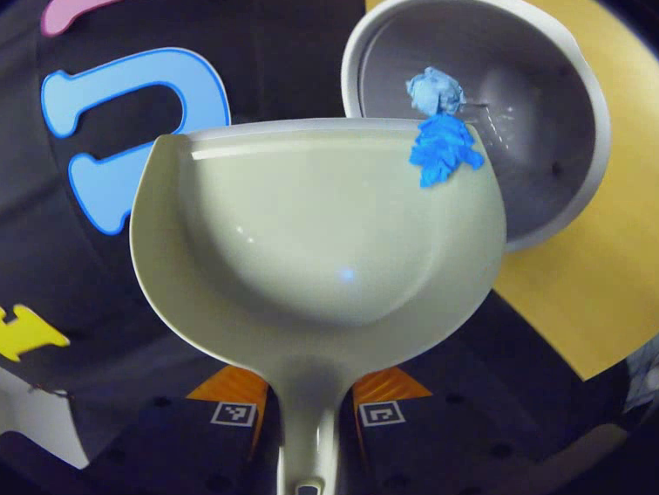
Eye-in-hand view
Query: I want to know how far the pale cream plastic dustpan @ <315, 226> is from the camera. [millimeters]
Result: 143 millimeters from the camera.
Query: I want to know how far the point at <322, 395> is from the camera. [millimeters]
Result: About 99 millimeters from the camera.
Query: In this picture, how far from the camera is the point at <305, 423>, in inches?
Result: About 3.6 inches from the camera.
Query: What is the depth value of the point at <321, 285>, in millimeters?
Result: Approximately 141 millimeters.
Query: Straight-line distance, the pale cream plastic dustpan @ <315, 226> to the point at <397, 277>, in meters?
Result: Somewhere around 0.052 meters.
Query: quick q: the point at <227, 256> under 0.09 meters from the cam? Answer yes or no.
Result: No.
